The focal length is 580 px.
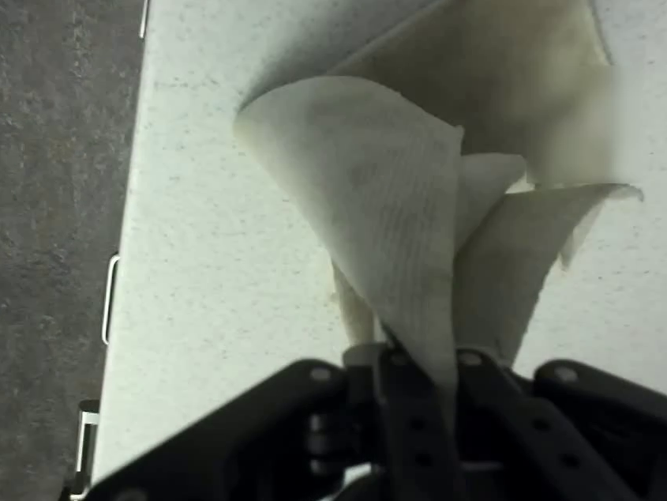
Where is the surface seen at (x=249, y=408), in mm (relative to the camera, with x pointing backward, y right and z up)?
(-108, -16, -30)

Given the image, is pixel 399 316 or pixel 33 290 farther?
pixel 33 290

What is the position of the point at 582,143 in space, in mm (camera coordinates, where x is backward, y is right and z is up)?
(-307, 126, 55)

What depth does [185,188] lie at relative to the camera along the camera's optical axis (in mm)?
288

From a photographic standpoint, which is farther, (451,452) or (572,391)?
(572,391)

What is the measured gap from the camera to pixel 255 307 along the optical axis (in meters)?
0.343

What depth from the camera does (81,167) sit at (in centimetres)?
115.9

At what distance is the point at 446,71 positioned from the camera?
0.869 ft

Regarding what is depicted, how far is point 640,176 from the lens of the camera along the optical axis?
33.3cm

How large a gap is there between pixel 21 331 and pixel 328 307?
1.279m

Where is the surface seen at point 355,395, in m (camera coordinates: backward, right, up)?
(-0.124, 0.005, -0.031)

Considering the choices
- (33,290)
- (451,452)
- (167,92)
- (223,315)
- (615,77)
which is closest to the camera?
(451,452)

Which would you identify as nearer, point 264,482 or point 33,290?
point 264,482

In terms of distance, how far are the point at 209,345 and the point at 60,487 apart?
67.83 inches

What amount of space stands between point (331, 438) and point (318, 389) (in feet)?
0.047

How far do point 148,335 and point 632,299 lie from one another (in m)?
0.314

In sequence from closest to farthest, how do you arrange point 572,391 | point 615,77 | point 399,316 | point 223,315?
point 572,391 < point 399,316 < point 615,77 < point 223,315

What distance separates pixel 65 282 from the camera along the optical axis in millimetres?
1309

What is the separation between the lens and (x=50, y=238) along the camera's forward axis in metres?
1.235

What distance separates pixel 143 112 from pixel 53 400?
1.503 meters

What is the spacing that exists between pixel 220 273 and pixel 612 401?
24.2 cm

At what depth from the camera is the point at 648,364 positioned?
0.445m

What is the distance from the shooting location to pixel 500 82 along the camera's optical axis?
273 millimetres
